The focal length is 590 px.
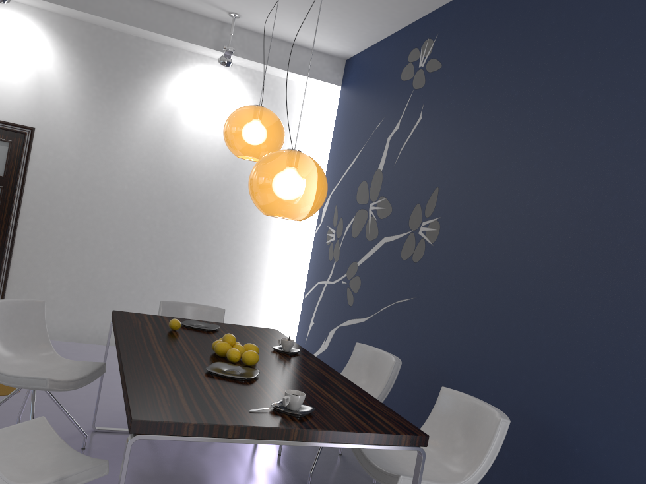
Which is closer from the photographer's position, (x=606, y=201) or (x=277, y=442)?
(x=277, y=442)

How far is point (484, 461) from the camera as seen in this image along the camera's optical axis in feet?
8.77

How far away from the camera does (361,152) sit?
18.7 ft

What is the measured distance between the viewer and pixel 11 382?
302cm

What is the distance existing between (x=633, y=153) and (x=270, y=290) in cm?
451

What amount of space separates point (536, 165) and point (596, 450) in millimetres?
1559

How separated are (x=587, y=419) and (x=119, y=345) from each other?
226cm

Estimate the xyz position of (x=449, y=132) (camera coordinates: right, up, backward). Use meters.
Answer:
(0.93, 0.81, -4.32)

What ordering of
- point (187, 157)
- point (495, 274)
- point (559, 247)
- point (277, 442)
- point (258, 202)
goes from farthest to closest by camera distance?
point (187, 157)
point (495, 274)
point (559, 247)
point (258, 202)
point (277, 442)

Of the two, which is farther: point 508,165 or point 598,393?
point 508,165

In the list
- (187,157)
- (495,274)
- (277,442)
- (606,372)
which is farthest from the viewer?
(187,157)

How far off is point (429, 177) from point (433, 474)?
2345 millimetres

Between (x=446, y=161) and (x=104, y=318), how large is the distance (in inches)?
153

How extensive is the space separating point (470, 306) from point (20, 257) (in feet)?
14.4

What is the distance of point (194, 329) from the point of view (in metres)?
3.61

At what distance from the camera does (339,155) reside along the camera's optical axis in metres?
6.23

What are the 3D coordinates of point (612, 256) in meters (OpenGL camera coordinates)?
(1.38, -0.07, -2.80)

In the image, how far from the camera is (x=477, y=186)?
3.88m

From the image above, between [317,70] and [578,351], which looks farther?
[317,70]

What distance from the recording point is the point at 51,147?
5.76 metres

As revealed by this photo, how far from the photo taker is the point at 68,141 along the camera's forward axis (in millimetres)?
5819

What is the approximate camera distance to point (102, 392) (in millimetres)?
4551

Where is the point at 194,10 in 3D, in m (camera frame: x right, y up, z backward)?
(-1.28, 2.30, -5.82)
